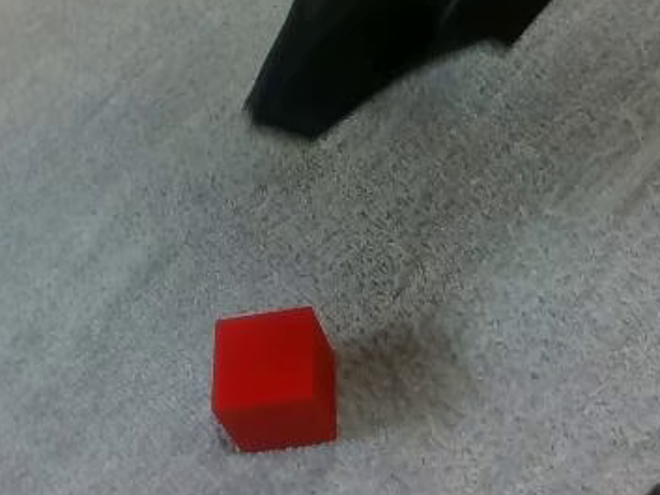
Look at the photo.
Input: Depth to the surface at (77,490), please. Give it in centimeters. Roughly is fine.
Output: about 44 centimeters
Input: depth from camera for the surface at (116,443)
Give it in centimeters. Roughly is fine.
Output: about 45 centimeters
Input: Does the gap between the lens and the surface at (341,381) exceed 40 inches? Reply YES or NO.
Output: NO
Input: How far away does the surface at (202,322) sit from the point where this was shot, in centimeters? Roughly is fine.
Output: about 47 centimeters
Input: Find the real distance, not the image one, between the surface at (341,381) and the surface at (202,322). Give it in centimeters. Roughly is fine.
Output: about 7 centimeters
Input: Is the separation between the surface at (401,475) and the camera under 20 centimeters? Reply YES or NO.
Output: NO
